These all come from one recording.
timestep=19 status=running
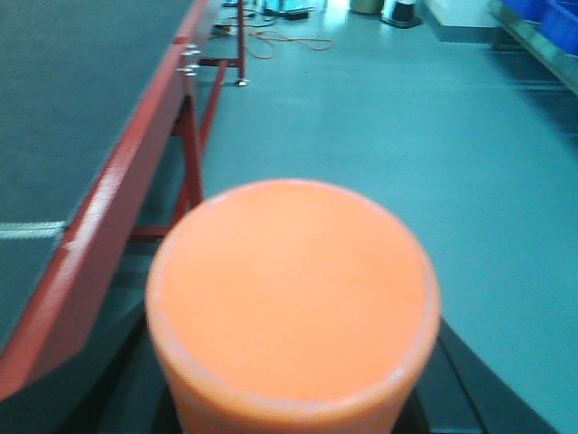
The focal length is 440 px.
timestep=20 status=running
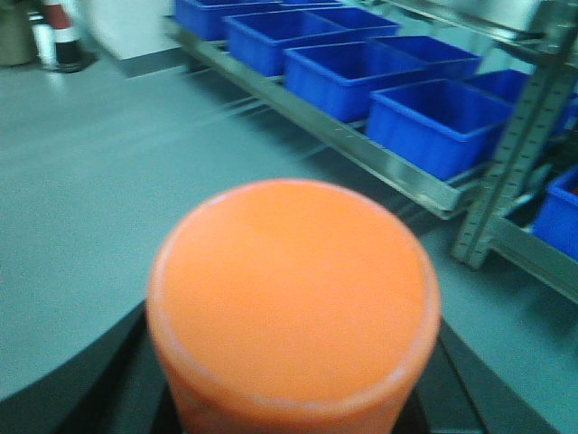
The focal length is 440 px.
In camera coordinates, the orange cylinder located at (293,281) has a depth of 83 millimetres.
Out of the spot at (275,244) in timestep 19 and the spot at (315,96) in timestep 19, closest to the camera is the spot at (275,244) in timestep 19.
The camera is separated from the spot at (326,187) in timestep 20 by 100 millimetres.
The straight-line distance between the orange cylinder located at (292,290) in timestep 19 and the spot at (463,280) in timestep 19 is 1581 millimetres.
